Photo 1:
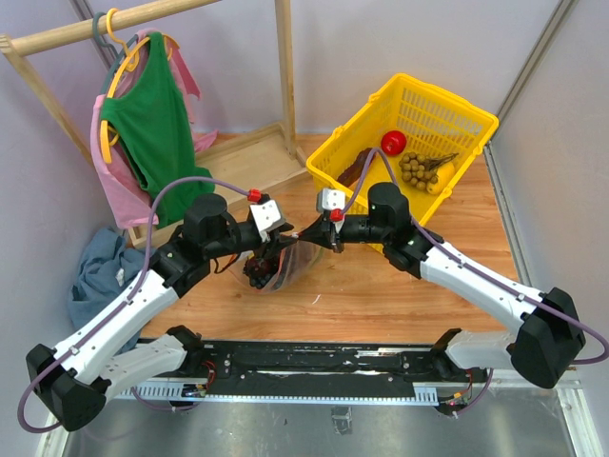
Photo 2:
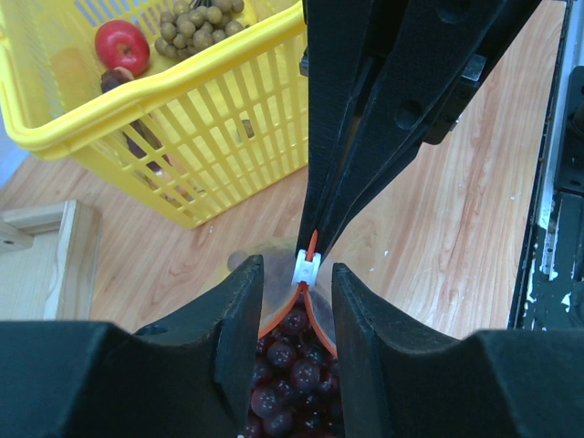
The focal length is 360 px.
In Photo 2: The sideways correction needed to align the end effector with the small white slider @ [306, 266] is 0.4 centimeters to the right.
